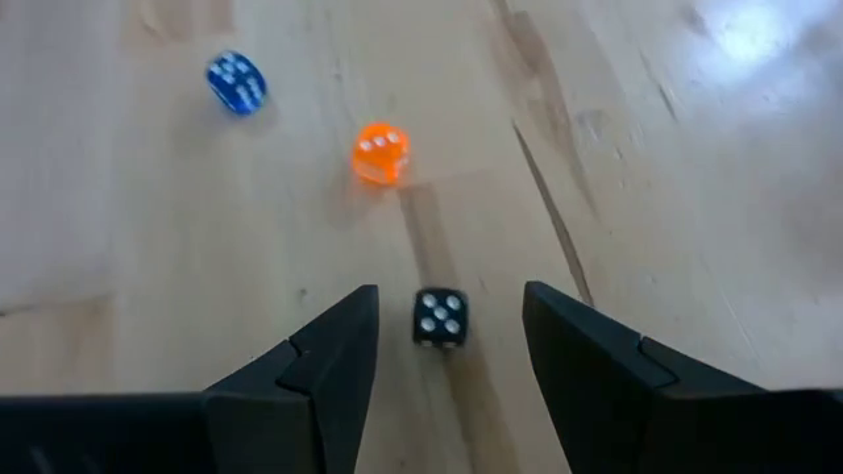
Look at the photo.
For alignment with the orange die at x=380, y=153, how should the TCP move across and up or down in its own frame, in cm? 2.2 centimeters to the left; 3.4 centimeters up.
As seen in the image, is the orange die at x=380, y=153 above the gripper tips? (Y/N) Y.
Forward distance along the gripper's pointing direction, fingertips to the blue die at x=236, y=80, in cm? 5.0 centimeters.
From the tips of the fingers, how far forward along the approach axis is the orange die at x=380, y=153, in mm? 31 millimeters.
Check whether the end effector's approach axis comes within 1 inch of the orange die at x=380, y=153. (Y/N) N.
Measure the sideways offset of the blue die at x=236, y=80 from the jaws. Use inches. 2.7 inches to the left.
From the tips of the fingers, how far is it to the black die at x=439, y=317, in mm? 6 millimeters.
